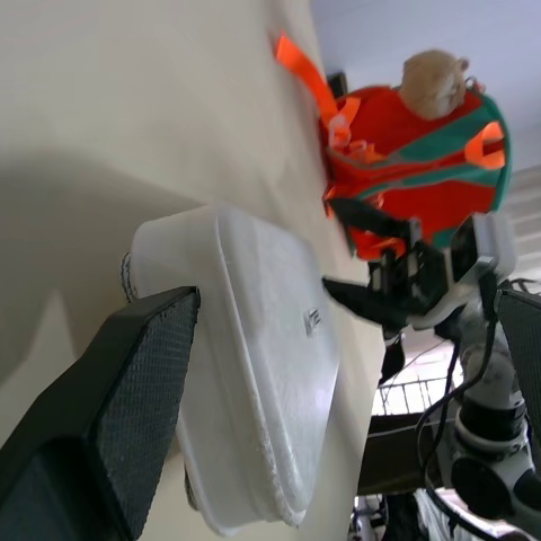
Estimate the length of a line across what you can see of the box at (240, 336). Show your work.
Actual size ≈ 8.4 cm
Endpoints: (198, 209), (302, 521)
Size in the image = √((302 - 198)² + (521 - 209)²) = 329 px
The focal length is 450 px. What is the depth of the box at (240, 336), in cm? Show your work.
Depth = focal length × actual size / size in the image = 450 × 8.4 / 329 = 11.5 cm
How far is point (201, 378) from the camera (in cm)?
10.3
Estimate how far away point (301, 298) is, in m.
0.187
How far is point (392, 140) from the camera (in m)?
0.545
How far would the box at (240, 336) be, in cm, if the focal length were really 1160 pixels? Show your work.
Depth = focal length × actual size / size in the image = 1160 × 8.4 / 329 = 29.6 cm
